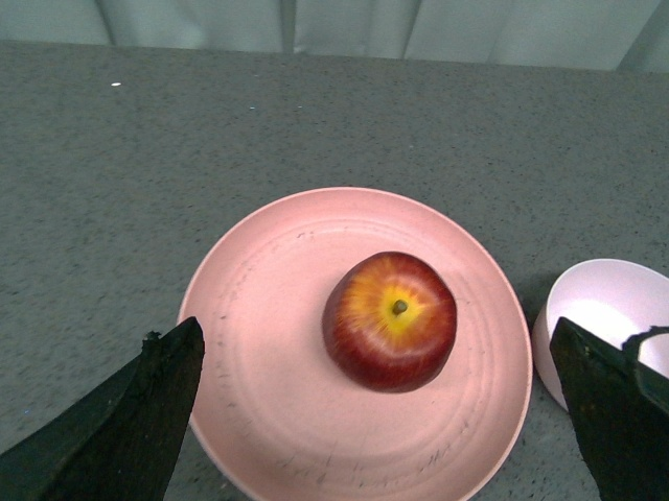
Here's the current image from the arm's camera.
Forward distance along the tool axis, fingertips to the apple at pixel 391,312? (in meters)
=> 0.099
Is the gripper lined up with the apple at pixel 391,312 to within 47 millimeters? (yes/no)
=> No.
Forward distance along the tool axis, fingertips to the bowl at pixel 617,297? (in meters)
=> 0.170
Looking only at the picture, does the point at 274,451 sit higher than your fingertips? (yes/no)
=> No.
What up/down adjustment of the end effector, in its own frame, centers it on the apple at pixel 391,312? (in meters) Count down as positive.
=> 0.070
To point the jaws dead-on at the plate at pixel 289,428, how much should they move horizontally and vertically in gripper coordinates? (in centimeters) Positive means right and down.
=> [-3.7, 14.9]
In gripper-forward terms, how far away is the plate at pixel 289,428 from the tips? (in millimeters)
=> 88
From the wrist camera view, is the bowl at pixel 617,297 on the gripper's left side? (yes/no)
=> No.
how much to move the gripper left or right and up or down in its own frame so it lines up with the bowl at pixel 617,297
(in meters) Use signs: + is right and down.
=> [0.199, 0.112]
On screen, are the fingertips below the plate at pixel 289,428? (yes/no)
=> No.
